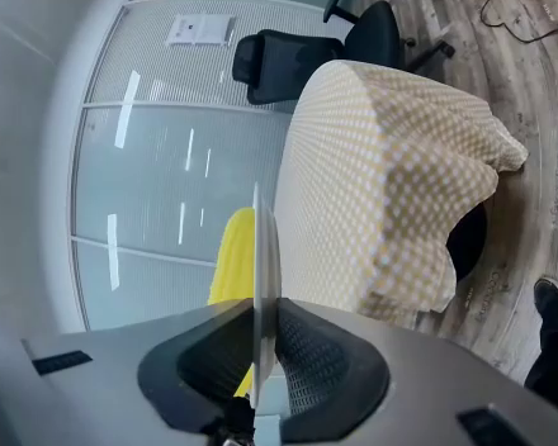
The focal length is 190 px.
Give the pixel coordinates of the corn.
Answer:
(231, 252)

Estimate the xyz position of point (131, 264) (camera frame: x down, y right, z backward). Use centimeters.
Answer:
(31.8, -105.4, -115.7)

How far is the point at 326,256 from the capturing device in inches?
13.60

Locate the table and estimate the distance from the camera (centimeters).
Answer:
(378,198), 21.2 centimeters

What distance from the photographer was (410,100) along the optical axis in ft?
0.772

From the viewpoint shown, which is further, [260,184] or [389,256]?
[260,184]

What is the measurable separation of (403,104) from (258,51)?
3.532 ft

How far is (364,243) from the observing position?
233mm

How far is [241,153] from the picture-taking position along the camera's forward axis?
45.57 inches

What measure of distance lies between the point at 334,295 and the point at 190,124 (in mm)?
1267

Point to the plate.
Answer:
[263,262]

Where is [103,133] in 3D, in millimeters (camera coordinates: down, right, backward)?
(-624, -1262, -975)

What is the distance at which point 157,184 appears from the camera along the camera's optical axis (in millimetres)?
1107

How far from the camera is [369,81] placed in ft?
0.827

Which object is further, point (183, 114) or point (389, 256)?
point (183, 114)

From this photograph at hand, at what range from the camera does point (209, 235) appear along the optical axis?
1.212 metres

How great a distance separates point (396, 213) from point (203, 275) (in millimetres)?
1278

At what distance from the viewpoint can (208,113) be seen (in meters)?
1.079

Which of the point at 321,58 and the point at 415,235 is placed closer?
the point at 415,235

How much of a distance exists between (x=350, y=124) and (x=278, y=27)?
1471 millimetres
